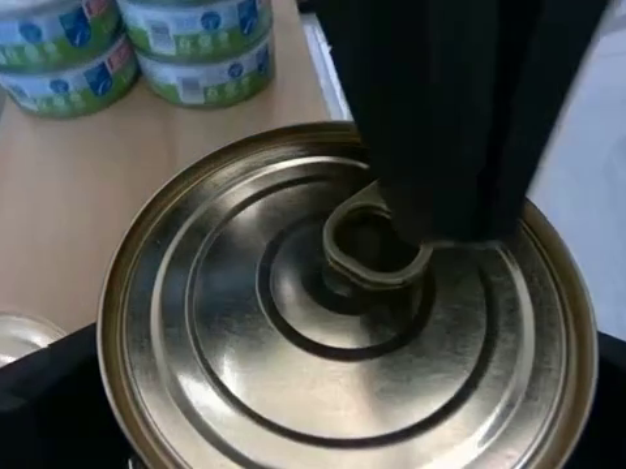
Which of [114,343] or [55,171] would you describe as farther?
[55,171]

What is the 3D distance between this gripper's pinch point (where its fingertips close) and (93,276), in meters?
0.131

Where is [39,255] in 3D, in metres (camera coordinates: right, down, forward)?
(-0.130, 0.010, 0.193)

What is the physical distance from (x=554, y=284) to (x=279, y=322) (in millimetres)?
51

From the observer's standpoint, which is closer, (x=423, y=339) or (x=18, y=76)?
(x=423, y=339)

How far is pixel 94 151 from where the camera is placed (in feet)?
0.754

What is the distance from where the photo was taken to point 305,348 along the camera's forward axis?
0.076 metres

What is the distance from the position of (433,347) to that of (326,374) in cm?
1.9

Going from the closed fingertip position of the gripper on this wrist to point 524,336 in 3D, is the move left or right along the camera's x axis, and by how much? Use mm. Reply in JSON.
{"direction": "right", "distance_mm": 32}

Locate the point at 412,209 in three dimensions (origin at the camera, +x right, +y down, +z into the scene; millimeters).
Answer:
(14, -3, 58)

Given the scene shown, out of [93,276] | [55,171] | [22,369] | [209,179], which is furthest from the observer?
[55,171]

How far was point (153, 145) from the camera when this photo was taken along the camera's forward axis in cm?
23.5

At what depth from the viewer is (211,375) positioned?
0.073 metres

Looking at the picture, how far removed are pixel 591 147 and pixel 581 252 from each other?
0.132 metres

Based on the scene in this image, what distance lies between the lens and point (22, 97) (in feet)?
0.758

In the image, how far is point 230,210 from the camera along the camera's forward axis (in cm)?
9.1

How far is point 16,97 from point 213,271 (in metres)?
0.229

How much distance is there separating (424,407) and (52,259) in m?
0.188

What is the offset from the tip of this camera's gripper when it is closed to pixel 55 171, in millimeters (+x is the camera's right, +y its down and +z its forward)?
(-144, -55, 112)

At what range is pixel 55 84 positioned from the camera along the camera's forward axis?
8.83 inches

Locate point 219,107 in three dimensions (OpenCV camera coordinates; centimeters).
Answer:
(-5.6, -7.6, 25.1)

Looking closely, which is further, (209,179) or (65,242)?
(65,242)

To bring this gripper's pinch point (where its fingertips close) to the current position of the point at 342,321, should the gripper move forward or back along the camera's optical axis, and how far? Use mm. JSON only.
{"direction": "back", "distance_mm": 31}

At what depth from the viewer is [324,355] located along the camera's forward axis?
7.6 centimetres

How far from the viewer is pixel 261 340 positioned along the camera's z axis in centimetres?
7.7

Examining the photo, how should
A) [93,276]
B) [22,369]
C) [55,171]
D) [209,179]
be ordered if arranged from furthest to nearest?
[55,171]
[93,276]
[209,179]
[22,369]

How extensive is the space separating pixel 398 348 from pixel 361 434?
0.016 m
